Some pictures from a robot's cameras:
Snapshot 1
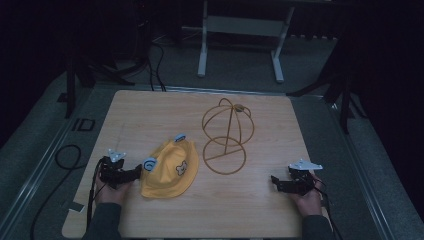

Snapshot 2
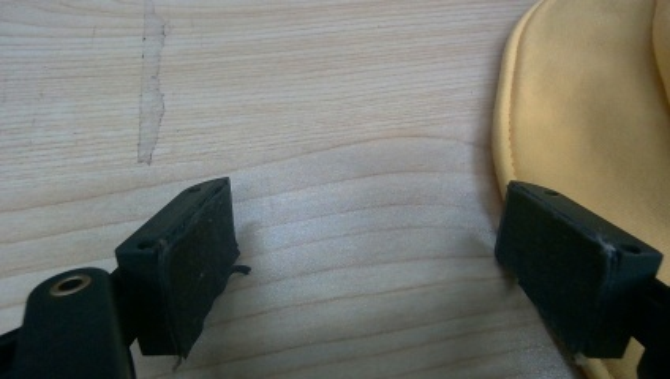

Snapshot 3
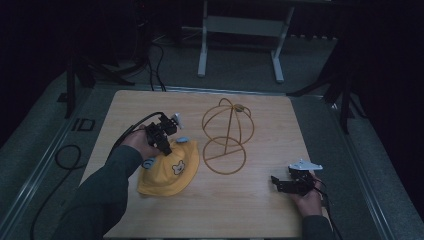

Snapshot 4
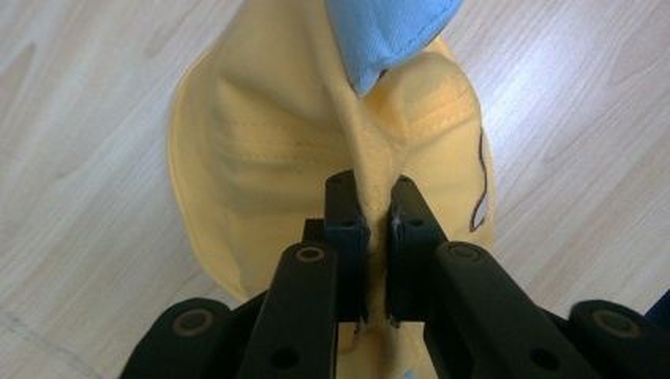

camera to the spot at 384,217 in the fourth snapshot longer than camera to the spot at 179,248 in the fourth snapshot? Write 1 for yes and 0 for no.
0

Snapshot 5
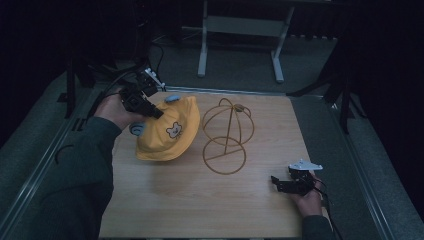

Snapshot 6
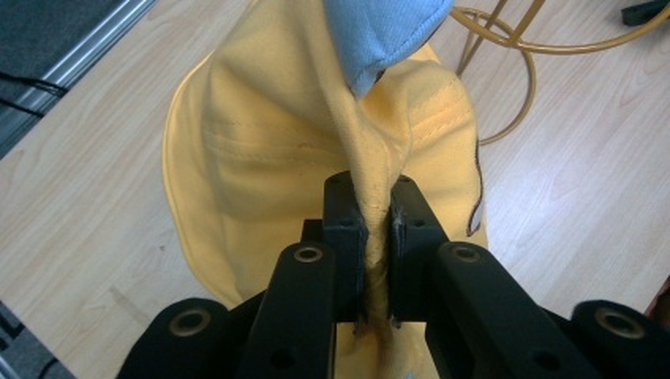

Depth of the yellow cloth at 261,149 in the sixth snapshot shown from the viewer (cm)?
Approximately 14 centimeters.

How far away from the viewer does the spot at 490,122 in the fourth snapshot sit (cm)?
Approximately 21 centimeters.

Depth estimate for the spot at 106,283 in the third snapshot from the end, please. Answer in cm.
Approximately 22 centimeters.

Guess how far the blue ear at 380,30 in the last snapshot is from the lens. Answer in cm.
Approximately 8 centimeters.

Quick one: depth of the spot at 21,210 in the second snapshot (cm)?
Approximately 11 centimeters.

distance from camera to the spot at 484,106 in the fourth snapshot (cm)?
Approximately 21 centimeters.

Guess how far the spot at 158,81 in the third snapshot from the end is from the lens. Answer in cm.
Approximately 20 centimeters.

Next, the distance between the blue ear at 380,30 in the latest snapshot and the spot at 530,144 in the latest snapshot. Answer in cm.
Approximately 33 centimeters.

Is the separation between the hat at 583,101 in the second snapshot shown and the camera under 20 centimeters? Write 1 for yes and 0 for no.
1

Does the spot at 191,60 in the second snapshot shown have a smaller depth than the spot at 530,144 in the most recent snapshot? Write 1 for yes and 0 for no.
1

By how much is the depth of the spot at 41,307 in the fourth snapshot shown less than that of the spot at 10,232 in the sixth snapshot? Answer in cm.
14 centimeters.

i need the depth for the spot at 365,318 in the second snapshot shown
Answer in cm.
Approximately 9 centimeters.

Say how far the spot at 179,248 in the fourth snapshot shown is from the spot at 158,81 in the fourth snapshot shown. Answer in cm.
Approximately 10 centimeters.

